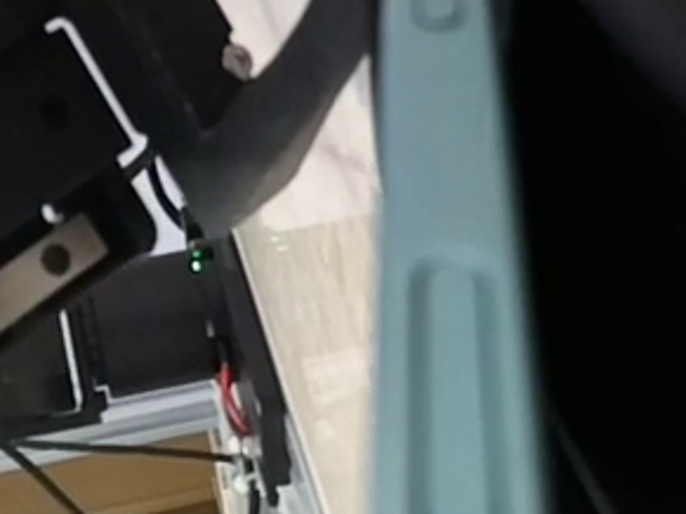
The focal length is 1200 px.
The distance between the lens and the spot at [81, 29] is 8.3 inches.
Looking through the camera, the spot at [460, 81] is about 3.0 inches away.
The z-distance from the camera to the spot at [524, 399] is 2.2 inches.
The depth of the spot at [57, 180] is 8.3 inches.
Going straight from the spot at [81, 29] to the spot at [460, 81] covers 5.8 inches.
